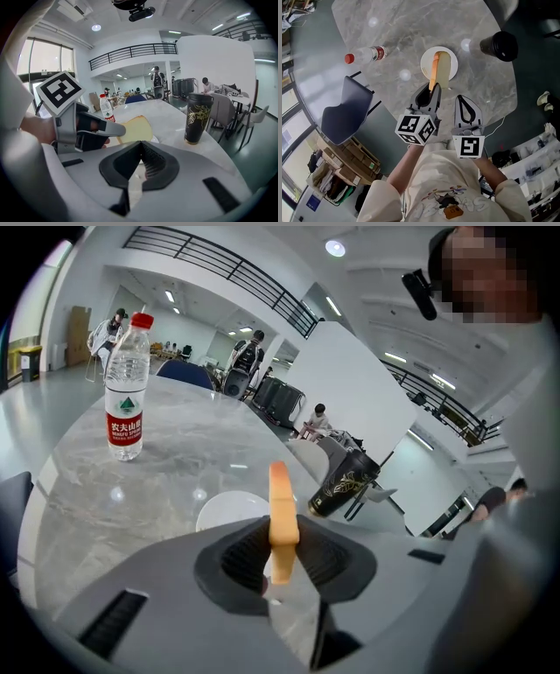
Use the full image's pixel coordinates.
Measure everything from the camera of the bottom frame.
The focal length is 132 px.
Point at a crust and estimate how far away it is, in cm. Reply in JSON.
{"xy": [282, 510], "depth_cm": 10.5}
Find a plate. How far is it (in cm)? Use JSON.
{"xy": [223, 510], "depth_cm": 19.3}
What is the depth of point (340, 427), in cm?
270.5
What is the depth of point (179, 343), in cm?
422.4
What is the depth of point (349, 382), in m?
2.592
